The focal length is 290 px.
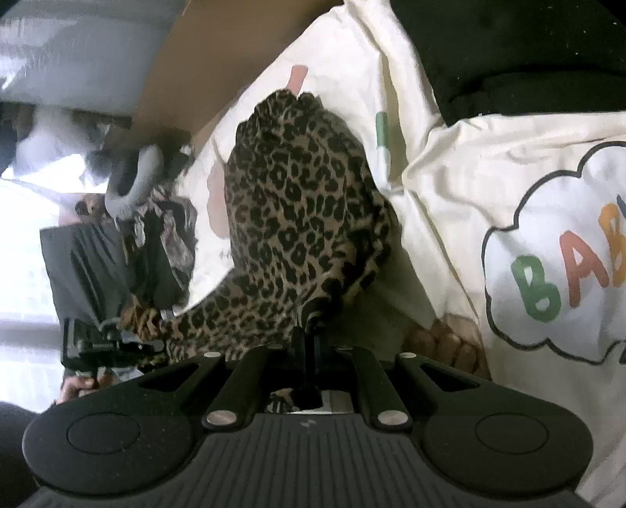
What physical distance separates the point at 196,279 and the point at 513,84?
2.089 feet

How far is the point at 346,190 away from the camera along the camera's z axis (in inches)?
10.20

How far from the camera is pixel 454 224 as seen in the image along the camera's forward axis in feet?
0.64

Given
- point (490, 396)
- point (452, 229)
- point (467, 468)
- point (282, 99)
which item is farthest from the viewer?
point (282, 99)

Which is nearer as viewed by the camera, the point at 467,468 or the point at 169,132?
the point at 467,468

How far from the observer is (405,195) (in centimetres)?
22.4

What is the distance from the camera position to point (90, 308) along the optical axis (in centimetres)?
80.9

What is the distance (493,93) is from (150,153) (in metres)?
0.90

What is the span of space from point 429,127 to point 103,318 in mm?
1089

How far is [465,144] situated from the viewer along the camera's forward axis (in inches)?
7.66

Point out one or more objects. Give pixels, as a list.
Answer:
- black garment (508, 47)

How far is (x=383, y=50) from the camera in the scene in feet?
0.83

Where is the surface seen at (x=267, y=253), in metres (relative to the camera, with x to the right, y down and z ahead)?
(-0.050, -0.015, 0.341)

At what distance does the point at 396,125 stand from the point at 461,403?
0.25 metres

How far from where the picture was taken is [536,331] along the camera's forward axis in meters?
0.14

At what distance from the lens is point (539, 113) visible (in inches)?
5.37

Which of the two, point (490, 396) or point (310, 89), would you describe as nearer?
point (490, 396)

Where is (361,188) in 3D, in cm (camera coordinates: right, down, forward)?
(4.5, -6.9, 25.0)
